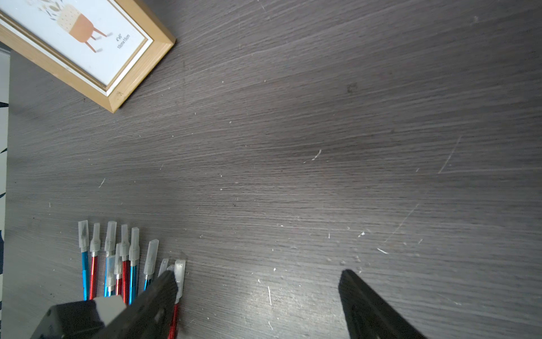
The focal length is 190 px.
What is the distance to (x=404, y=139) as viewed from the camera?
0.15 metres

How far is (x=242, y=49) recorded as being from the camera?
0.692ft

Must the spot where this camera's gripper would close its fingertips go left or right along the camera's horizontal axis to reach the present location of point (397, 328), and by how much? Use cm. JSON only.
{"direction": "right", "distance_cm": 4.3}

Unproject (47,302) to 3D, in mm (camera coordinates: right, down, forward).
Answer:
(-429, 245, 376)

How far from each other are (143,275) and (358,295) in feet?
0.93

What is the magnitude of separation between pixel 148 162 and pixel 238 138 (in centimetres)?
15.3

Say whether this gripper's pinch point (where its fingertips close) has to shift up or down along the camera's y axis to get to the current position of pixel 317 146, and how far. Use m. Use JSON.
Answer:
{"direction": "up", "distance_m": 0.072}

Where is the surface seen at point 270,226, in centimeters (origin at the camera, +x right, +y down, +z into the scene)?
(0.8, 5.3, 19.2)

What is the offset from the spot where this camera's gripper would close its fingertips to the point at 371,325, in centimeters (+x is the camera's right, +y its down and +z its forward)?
(4.1, 0.4, -2.4)

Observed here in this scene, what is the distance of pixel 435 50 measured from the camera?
14.2cm

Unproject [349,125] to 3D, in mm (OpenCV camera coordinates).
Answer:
(76, -37, 164)

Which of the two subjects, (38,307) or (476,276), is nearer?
(476,276)

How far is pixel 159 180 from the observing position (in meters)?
0.26

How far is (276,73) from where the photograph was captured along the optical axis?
193mm

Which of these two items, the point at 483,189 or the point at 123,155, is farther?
the point at 123,155

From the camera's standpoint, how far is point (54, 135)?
0.40 meters

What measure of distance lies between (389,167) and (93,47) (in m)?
0.35

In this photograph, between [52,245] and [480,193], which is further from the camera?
[52,245]

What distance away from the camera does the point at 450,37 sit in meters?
0.14

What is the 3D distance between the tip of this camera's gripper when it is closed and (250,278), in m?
0.12

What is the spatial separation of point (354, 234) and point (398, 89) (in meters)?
0.12

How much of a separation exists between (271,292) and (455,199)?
16.8cm

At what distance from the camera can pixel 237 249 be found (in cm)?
20.7

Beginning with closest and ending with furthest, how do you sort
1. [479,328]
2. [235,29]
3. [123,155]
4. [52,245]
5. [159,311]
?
[159,311] < [479,328] < [235,29] < [123,155] < [52,245]

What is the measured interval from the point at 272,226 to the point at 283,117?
0.10 metres

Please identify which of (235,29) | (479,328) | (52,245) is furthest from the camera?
(52,245)

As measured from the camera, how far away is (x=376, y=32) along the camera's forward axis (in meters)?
0.16
